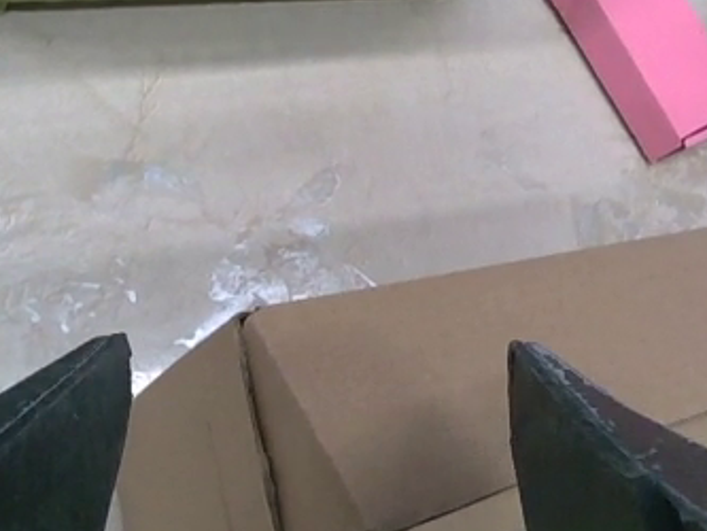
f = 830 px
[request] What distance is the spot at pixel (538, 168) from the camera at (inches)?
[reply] Roughly 18.5 inches from the viewpoint.
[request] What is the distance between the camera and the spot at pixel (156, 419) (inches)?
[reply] That's 10.0 inches.
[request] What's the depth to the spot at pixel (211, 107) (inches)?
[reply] Depth: 15.6 inches.
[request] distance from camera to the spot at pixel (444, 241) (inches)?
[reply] 16.9 inches from the camera.
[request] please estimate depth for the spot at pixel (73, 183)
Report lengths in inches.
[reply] The spot at pixel (73, 183) sits about 14.1 inches away.
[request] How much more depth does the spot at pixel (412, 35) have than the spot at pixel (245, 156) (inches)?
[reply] Around 2.6 inches deeper.
